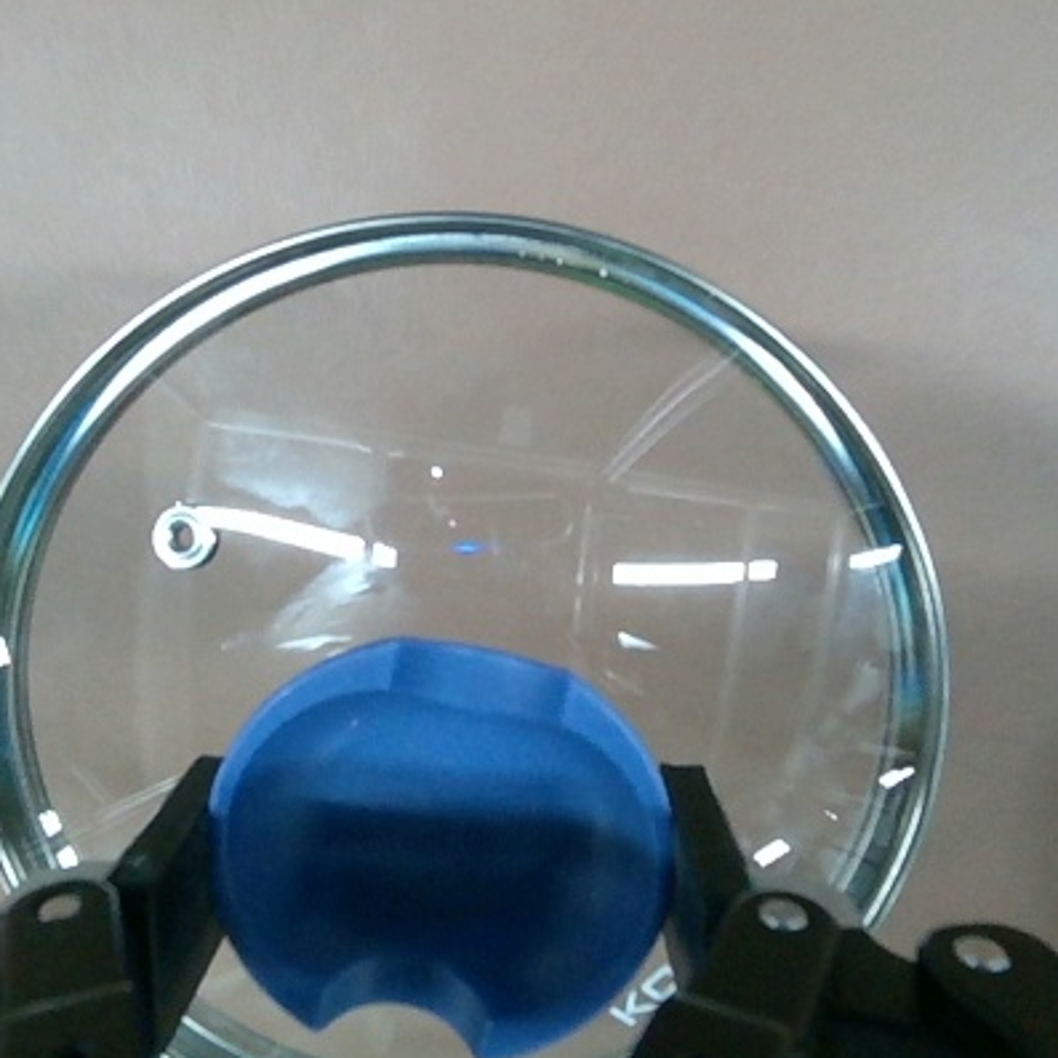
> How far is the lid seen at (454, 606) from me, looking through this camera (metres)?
It's roughly 0.317 metres from the lens.
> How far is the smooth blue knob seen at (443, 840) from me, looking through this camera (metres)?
It's roughly 0.135 metres from the lens.
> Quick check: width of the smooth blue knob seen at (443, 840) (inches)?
It measures about 2.4 inches.
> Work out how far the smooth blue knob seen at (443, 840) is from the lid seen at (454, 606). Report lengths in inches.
I'd say 7.2 inches.
